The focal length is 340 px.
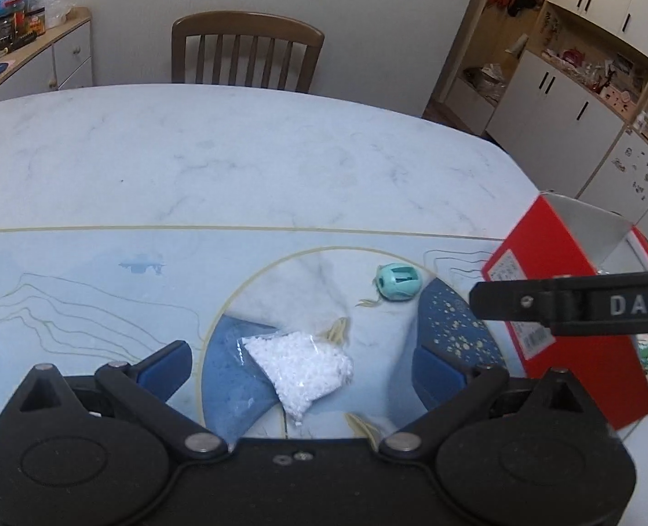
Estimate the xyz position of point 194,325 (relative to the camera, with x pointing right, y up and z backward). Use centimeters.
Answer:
(-8.5, -4.1, -21.2)

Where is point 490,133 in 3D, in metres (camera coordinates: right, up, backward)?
(1.308, 1.007, -2.295)

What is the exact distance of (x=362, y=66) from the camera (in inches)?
42.52

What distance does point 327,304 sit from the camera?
251 mm

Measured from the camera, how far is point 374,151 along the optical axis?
41.7cm

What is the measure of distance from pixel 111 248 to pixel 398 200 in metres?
0.29

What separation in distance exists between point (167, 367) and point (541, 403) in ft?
0.40

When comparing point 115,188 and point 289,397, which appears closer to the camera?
point 289,397

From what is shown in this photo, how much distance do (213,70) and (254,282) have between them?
92.4 centimetres

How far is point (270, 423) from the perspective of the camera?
0.18 metres

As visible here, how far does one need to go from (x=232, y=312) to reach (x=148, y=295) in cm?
6.1

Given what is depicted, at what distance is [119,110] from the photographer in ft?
1.16

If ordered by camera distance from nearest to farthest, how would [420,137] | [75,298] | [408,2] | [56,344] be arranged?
[56,344] < [75,298] < [420,137] < [408,2]

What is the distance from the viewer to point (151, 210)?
26.4 centimetres

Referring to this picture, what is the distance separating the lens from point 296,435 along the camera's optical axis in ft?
0.60

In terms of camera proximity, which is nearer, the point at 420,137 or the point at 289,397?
the point at 289,397

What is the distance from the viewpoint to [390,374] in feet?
0.74

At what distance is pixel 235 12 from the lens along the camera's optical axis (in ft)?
2.46

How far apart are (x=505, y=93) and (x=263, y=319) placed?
2671mm

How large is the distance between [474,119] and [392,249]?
271.0 centimetres

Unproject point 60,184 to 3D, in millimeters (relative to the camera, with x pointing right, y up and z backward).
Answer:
(-257, 79, -254)

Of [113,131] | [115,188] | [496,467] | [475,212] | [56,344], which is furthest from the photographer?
[475,212]

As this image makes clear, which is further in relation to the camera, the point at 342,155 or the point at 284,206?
the point at 342,155
